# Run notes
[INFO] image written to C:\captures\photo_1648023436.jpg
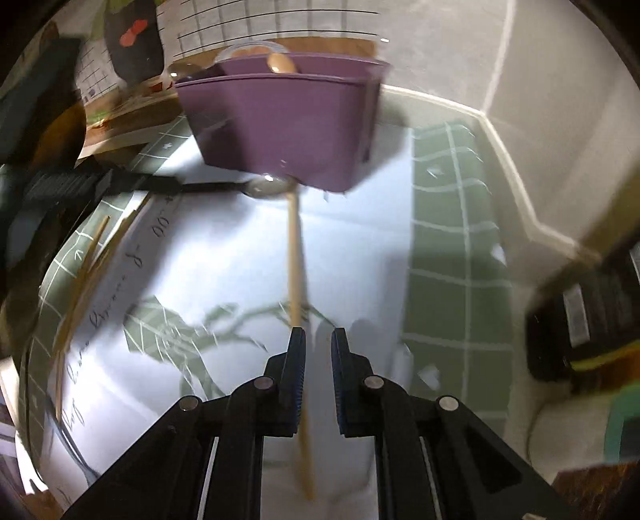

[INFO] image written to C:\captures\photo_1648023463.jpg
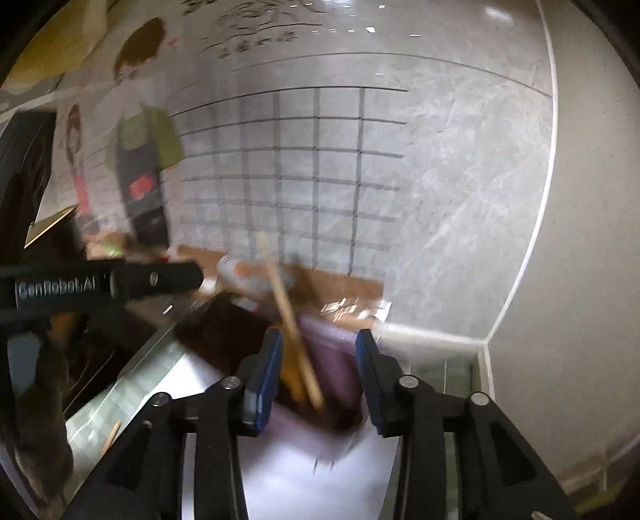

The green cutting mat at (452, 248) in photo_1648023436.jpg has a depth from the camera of 0.175 metres.
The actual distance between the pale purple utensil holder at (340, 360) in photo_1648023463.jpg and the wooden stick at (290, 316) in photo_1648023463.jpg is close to 0.059 metres.
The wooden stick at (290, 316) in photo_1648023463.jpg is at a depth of 0.218 metres.
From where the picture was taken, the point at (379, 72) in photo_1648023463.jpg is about 0.153 metres away.
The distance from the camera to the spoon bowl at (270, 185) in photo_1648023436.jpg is 0.216 metres.
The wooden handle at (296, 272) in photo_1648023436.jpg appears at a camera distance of 0.170 metres.
